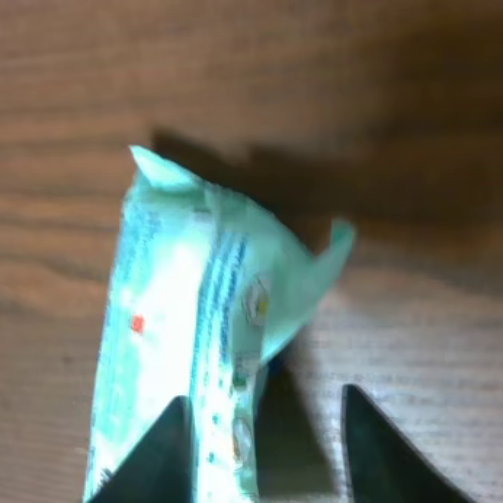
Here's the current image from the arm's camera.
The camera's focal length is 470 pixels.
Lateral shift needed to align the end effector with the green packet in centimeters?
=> 0.7cm to the left.
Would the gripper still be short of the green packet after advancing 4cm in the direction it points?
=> No.
